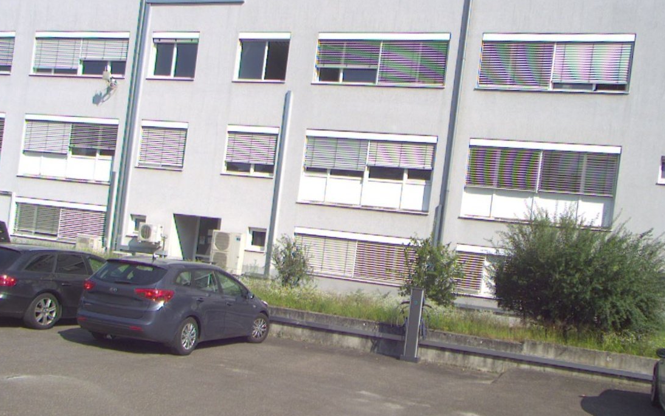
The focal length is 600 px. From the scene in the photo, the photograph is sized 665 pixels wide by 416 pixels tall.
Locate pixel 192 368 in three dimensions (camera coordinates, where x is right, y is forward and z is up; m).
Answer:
(-2.02, 8.46, -2.23)

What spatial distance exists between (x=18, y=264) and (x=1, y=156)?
1571 cm

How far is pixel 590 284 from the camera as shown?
39.1 feet

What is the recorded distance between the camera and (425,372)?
428 inches

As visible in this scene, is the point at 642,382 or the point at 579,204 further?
the point at 579,204

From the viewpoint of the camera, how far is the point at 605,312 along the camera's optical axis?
11.8 meters

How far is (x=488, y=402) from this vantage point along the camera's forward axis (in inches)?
344

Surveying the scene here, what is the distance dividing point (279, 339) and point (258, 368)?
3.86 m

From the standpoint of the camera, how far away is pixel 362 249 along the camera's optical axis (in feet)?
62.4

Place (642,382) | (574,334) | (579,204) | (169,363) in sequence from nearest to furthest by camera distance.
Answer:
(169,363)
(642,382)
(574,334)
(579,204)

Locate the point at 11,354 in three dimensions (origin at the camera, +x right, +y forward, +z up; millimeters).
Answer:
(-4266, 7814, -1865)

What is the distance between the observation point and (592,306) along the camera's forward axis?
39.4 feet

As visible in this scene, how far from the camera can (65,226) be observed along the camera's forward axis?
2238cm

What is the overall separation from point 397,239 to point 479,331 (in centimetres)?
635

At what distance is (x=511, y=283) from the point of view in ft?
43.9

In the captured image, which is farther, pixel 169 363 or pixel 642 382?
pixel 642 382

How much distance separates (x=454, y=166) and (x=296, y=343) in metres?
8.19

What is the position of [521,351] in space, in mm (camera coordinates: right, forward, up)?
(3834, 11869, -2787)

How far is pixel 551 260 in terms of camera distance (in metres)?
12.6

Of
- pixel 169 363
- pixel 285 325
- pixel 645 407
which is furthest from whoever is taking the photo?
pixel 285 325

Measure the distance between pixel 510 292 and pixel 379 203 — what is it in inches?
249

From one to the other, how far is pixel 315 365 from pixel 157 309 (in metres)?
2.84

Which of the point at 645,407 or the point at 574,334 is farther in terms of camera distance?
the point at 574,334
